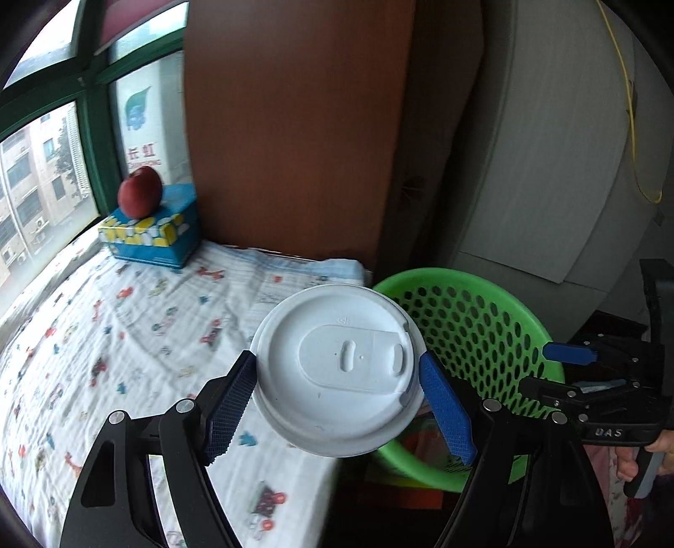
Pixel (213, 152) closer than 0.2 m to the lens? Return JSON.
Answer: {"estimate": false}
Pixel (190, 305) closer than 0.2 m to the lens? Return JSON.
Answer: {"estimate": false}
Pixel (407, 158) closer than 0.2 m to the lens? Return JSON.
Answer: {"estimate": false}
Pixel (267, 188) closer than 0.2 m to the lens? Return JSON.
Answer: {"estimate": false}
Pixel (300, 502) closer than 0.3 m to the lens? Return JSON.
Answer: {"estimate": true}
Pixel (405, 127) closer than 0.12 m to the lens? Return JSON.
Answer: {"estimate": false}
